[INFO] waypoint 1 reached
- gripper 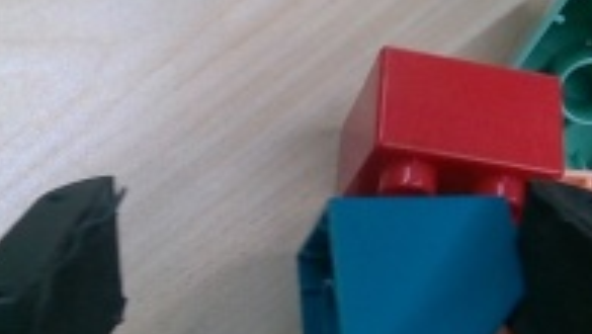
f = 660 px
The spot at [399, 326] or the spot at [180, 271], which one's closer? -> the spot at [399, 326]
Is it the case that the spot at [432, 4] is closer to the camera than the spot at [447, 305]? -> no
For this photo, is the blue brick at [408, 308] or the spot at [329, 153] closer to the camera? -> the blue brick at [408, 308]
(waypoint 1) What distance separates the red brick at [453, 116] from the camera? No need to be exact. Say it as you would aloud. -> eleven centimetres
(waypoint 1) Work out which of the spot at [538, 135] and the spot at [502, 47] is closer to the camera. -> the spot at [538, 135]
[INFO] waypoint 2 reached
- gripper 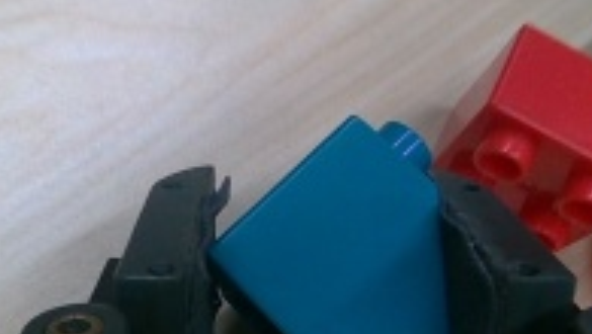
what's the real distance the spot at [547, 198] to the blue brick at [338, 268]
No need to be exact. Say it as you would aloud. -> four centimetres
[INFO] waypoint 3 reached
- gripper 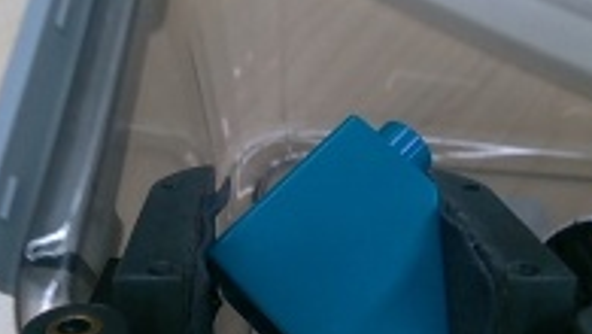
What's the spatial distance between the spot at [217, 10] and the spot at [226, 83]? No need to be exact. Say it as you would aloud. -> four centimetres
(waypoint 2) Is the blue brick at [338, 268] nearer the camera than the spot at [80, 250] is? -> yes
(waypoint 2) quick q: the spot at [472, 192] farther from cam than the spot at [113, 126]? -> no
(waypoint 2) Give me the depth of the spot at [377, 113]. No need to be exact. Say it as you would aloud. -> fourteen centimetres
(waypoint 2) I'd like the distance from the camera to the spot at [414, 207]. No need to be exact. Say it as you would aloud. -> nine centimetres
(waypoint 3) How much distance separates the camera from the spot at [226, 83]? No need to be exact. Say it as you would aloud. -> twenty-four centimetres
